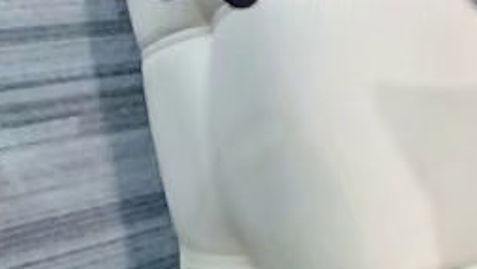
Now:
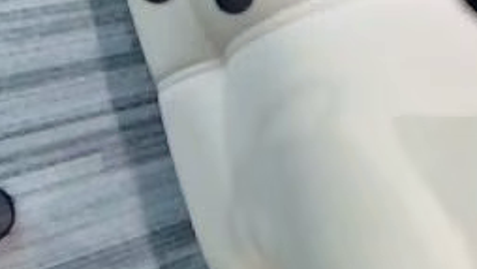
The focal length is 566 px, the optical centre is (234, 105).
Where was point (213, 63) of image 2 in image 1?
[200, 29]
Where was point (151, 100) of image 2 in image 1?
[134, 70]
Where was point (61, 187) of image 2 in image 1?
[35, 146]
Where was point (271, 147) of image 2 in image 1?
[252, 107]
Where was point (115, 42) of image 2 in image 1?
[103, 8]
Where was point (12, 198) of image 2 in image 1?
out of view
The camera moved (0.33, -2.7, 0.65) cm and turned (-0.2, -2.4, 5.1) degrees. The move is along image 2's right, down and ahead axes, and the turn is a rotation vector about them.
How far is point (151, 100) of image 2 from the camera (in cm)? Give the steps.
Same point in image 1: (134, 70)
Lens distortion: small
Corrected for the turn = (134, 70) rotated by (0.2, 2.4, -5.1) degrees = (155, 76)
Disparity in y = 76 − 100 = -24 px
Pixels from centre = 76 − 105 = -29 px
Depth = (focal length × move down − pixels from centre × move ahead) / disparity = (566 × (-2.7) − (-29) × 0.65) / (-24) = (-1528.2 − (-18.85)) / (-24) = -1509.35 / (-24) = 62.9 cm
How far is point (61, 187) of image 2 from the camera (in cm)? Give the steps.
Same point in image 1: (35, 146)
Lens distortion: small
Corrected for the turn = (35, 146) rotated by (0.2, 2.4, -5.1) degrees = (66, 160)
Disparity in y = 160 − 187 = -27 px
Pixels from centre = 160 − 105 = 55 px
Depth = (focal length × move down − pixels from centre × move ahead) / disparity = (566 × (-2.7) − 55 × 0.65) / (-27) = (-1528.2 − 35.75) / (-27) = -1563.95 / (-27) = 57.9 cm
